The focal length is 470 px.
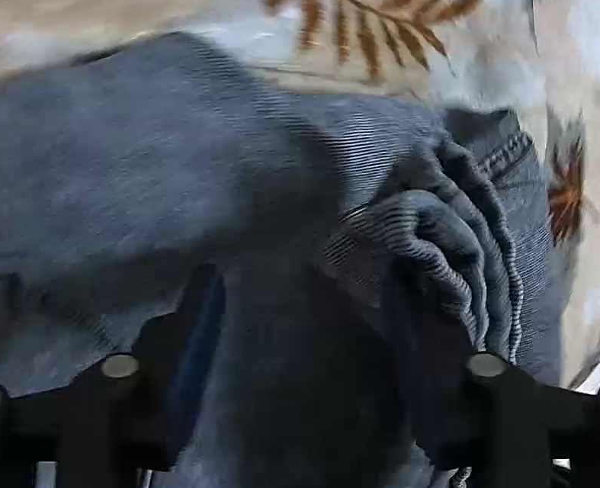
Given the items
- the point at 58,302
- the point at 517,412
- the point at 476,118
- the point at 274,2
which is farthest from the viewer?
the point at 476,118

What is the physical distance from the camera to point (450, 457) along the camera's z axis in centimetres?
7.3

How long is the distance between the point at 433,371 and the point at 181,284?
0.08m

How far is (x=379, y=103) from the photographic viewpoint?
176 mm

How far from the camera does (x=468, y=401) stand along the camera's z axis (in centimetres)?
7.8

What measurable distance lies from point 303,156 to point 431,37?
124 mm

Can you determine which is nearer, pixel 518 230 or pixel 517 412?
pixel 517 412

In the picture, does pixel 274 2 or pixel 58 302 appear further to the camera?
pixel 274 2

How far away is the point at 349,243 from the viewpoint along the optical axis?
126 millimetres

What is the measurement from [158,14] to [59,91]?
0.185 ft

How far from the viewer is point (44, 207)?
10.7cm

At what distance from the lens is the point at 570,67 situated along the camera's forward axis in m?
0.30

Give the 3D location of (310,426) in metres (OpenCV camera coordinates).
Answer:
(0.004, 0.065, 0.156)

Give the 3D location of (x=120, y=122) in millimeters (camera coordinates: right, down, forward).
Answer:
(-49, -32, 118)

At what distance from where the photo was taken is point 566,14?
30.7cm

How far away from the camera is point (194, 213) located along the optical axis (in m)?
0.13

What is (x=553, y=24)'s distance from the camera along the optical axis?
29.5 cm

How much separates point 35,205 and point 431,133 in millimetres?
155

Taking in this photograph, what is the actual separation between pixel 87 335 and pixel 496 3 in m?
0.28

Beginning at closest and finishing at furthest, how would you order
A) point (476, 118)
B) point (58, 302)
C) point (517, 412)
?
point (517, 412) → point (58, 302) → point (476, 118)

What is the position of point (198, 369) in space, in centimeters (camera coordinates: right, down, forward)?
(-2.1, 2.6, 9.3)

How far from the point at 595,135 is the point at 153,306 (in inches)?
14.16

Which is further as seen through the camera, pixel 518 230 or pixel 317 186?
pixel 518 230
